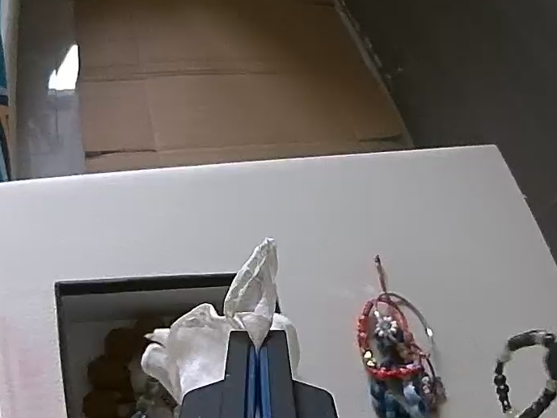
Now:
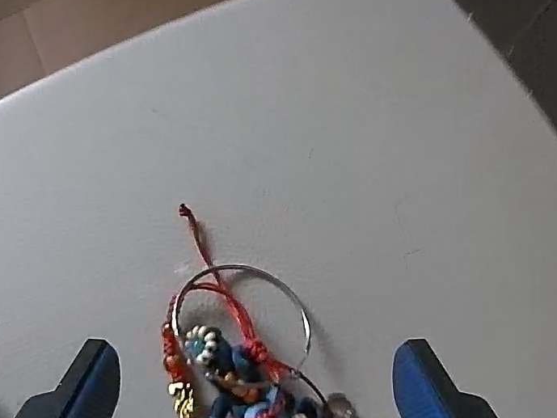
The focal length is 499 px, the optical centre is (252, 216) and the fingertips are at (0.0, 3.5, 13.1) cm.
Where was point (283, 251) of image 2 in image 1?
[414, 296]
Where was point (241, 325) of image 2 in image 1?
[403, 324]
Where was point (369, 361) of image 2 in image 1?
[453, 365]
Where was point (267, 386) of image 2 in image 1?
[415, 358]
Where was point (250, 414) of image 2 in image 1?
[409, 367]
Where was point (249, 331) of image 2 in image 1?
[406, 328]
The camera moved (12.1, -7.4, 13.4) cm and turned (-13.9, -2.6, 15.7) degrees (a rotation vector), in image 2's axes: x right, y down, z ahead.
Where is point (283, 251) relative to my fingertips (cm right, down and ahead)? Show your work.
Match in image 1: (414, 296)
Lens distortion: too large to triangulate
Depth by eye ≈ 19.5 cm
Right of the camera = (x − centre x) × depth ÷ focal length = (283 − 252) × 19.5 ÷ 499 = 1.2 cm
Down from the camera = (y − centre y) × depth ÷ focal length = (251 − 216) × 19.5 ÷ 499 = 1.4 cm
From the fingertips = (right, down, depth) − fingertips = (1.2, 1.4, 19.5) − (0.0, 3.5, 13.1) = (1.2, -2.1, 6.4) cm
Between the fingers? no
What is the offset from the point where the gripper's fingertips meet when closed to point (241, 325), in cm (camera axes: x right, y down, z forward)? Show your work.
Match in image 1: (403, 324)
Lens distortion: too large to triangulate
Depth by eye ≈ 17.5 cm
Right of the camera = (x − centre x) × depth ÷ focal length = (241 − 252) × 17.5 ÷ 499 = -0.4 cm
Down from the camera = (y − centre y) × depth ÷ focal length = (325 − 216) × 17.5 ÷ 499 = 3.8 cm
From the fingertips = (right, down, depth) − fingertips = (-0.4, 3.8, 17.5) − (0.0, 3.5, 13.1) = (-0.4, 0.3, 4.4) cm
Between the fingers? no
